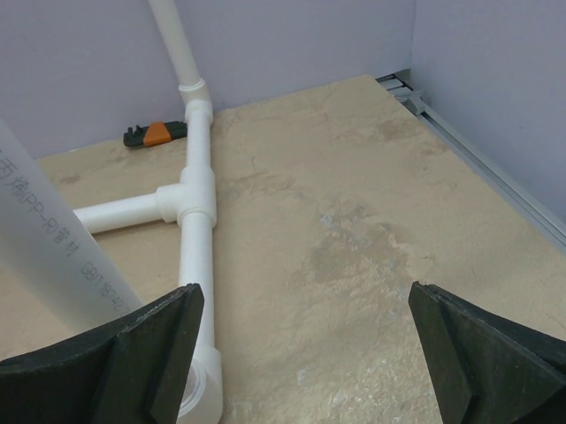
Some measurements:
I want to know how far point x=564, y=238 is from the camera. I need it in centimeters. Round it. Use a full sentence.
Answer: The distance from the camera to point x=564, y=238 is 31cm.
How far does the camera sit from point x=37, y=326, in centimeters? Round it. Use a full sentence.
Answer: Along the camera's viewing axis, point x=37, y=326 is 31cm out.
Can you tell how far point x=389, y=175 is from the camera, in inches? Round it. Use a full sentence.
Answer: Seen from the camera, point x=389, y=175 lies at a depth of 15in.
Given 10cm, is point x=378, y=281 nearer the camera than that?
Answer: no
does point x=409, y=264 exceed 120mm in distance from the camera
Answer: yes
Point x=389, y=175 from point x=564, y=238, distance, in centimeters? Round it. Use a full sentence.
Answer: The 3D distance between point x=389, y=175 and point x=564, y=238 comes to 16cm.
